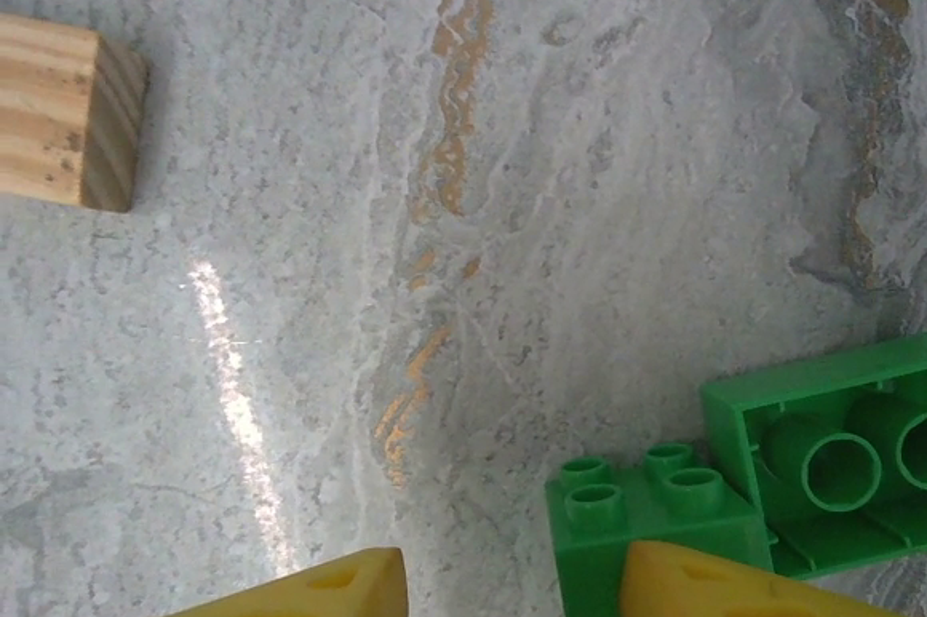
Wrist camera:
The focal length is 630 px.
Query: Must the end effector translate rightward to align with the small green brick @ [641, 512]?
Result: Yes
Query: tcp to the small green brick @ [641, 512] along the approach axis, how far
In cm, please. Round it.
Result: About 1 cm
